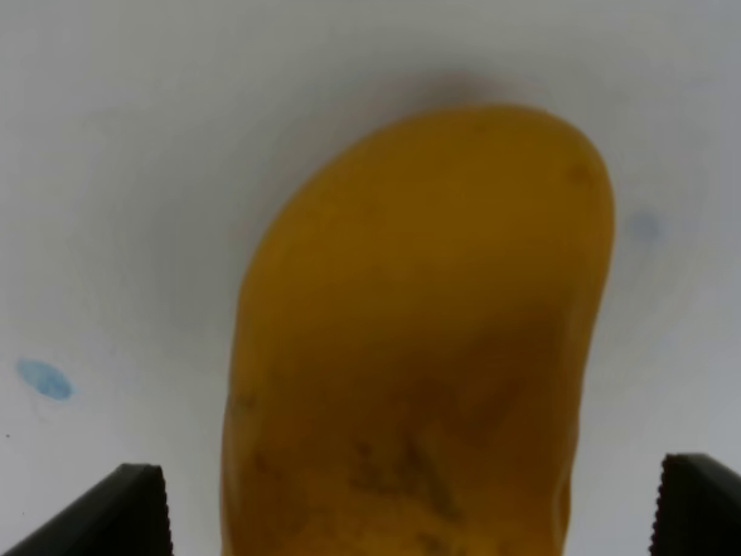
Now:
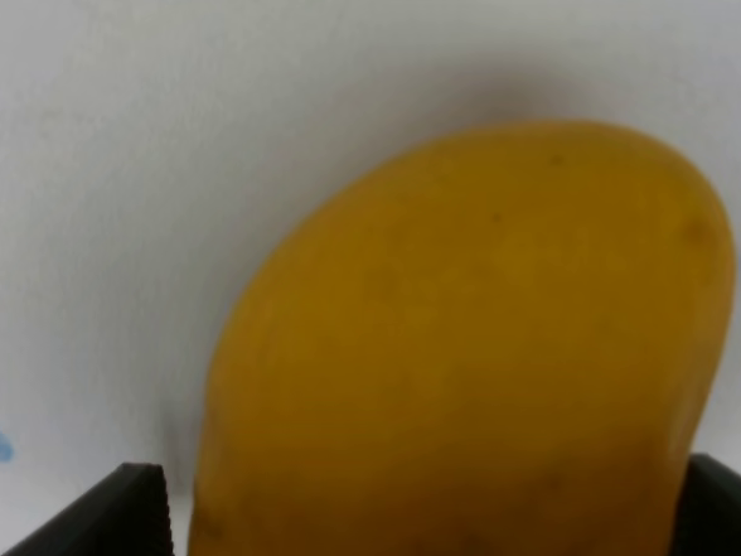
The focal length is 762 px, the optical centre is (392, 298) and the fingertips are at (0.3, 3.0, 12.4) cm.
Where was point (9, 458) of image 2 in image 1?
[68, 397]
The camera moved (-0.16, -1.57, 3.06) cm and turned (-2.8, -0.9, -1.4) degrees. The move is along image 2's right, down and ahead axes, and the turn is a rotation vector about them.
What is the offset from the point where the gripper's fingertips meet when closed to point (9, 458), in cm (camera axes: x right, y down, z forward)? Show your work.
In image 1: (68, 397)
Lens distortion: small
Corrected for the turn = (68, 397) rotated by (2.8, 0.9, 1.4) degrees = (82, 351)
Shift in y = 351 - 458 = -107 px
Pixels from centre = 351 - 298 = 53 px
Depth = (focal length * move down - pixels from centre * move ahead) / shift = (762 * (-1.57) - 53 * 3.06) / (-107) = (-1196.34 - 162.18) / (-107) = -1358.52 / (-107) = 12.7 cm
Right of the camera = (x - centre x) * depth / focal length = (9 - 392) * 12.7 / 762 = -6.4 cm
Down from the camera = (y - centre y) * depth / focal length = (458 - 298) * 12.7 / 762 = 2.7 cm
From the fingertips = (right, down, depth) - fingertips = (-6.4, 2.7, 12.7) - (0.3, 3.0, 12.4) = (-6.7, -0.3, 0.3) cm
If I closed now, would that point be between the fingertips? no
